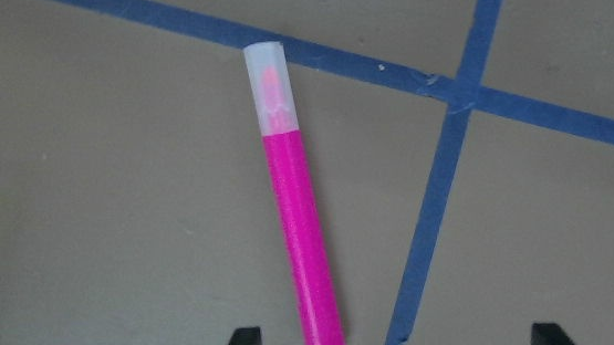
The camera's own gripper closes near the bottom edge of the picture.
- Please find the distance between the pen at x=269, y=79 and the gripper's fingertips. A rough figure will do.
- 0.11 m
